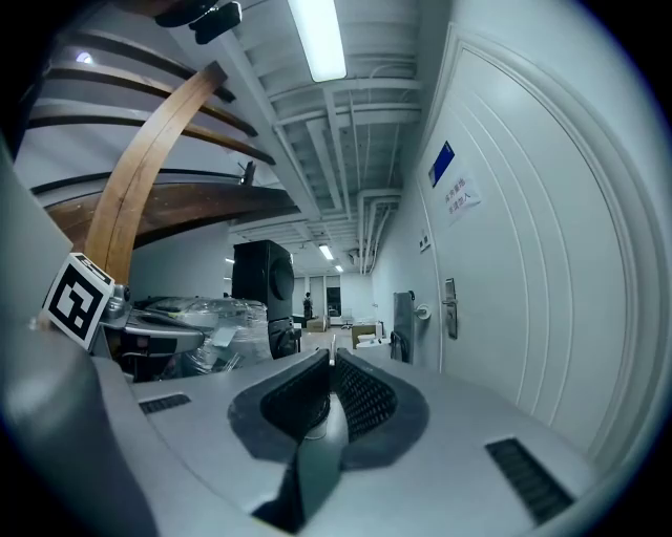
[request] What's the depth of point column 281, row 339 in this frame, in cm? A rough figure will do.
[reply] 157 cm.
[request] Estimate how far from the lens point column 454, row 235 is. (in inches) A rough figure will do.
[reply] 28 in.
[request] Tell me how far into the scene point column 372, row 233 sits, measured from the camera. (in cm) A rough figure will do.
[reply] 277 cm.
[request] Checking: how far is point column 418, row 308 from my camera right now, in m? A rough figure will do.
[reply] 1.15 m.
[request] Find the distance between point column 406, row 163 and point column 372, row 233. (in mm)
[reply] 1529 mm.
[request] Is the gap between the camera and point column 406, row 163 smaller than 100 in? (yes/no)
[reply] Yes.
